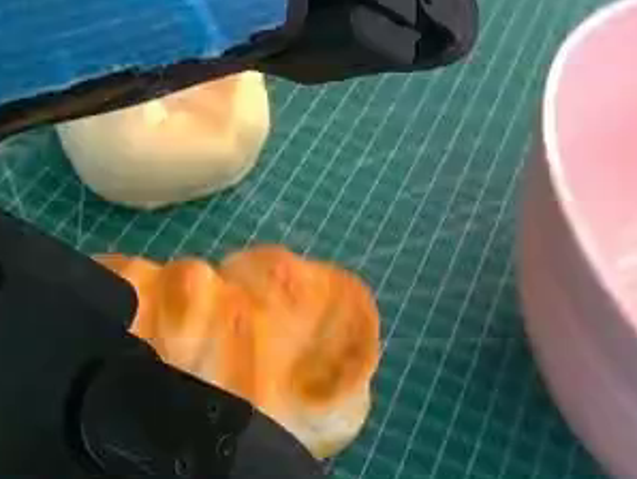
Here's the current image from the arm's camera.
Q1. How far back from the lens is the spot at (535,206)?
A1. approximately 0.217 meters

Q2. Checking: how far is the spot at (460,180) from my camera right now?
A2. approximately 0.330 meters

Q3. How far from the camera would you say the spot at (552,317) is?
A3. approximately 0.212 meters

Q4. Is it the spot at (561,356) or the spot at (479,413) that's farther from the camera?
A4. the spot at (479,413)

Q5. How distant is the spot at (479,413) from the spot at (552,317)?
A5. approximately 0.061 meters

Q6. How far from the camera would you say the spot at (323,281) is?
A6. approximately 0.240 meters

Q7. What's the depth to the spot at (261,364)?
A7. approximately 0.221 meters

